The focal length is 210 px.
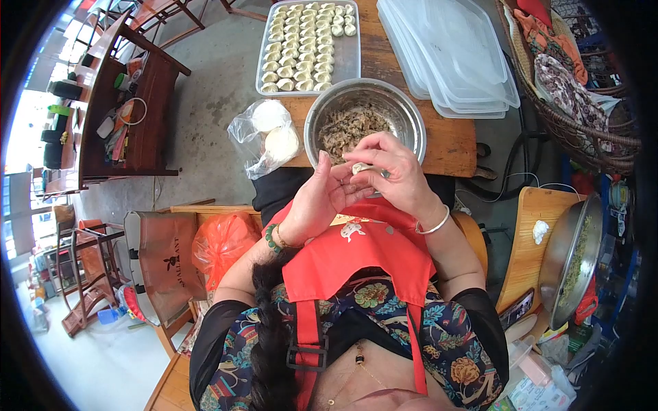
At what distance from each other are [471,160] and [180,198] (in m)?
1.474

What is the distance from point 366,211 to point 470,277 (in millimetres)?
267

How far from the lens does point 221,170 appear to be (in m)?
1.055

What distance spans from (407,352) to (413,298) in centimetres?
7.2

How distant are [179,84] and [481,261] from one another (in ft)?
5.803

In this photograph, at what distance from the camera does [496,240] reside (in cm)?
109.5

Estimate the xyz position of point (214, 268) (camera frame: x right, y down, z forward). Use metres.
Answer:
(-0.321, 0.191, 0.522)

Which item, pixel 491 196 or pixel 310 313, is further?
pixel 491 196

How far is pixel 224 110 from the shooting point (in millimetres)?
1028

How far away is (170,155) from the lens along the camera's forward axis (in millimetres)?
1040

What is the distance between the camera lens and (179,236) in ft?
1.867

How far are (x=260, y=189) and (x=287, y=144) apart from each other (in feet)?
0.565

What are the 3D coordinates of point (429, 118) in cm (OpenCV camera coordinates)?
(26.4, -21.5, 46.7)

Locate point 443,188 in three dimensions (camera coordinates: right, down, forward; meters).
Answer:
(0.326, -0.040, 0.525)

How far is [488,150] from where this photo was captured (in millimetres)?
1002

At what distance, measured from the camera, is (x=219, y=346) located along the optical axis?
0.551 ft

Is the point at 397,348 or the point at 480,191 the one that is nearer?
the point at 397,348

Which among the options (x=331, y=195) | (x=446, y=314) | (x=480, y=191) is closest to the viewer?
(x=446, y=314)

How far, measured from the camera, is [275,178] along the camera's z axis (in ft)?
1.685

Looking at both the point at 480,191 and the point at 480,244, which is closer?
the point at 480,244

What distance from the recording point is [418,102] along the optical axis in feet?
1.514

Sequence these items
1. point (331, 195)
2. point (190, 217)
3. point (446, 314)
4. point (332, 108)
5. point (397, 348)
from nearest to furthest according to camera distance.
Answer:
point (397, 348) → point (446, 314) → point (331, 195) → point (332, 108) → point (190, 217)

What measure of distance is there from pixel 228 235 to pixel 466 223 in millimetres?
682
